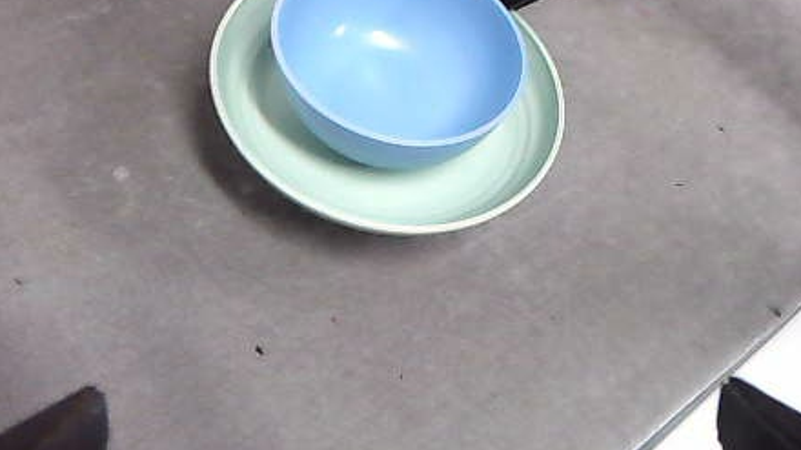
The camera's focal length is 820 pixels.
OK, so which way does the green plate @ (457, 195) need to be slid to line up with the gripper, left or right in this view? left
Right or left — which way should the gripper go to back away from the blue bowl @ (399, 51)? right
